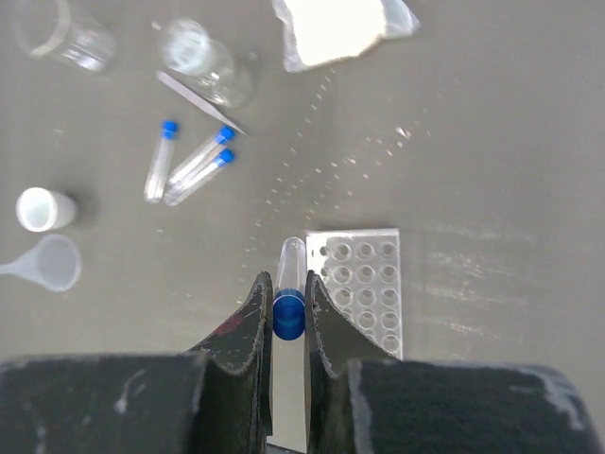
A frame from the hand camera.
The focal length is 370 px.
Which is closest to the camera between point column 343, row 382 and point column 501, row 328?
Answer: The nearer one is point column 343, row 382.
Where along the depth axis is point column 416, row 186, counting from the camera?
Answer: Looks like 12.8 inches.
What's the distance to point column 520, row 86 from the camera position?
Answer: I'd estimate 12.0 inches.
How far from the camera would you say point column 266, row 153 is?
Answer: I'd say 14.0 inches.
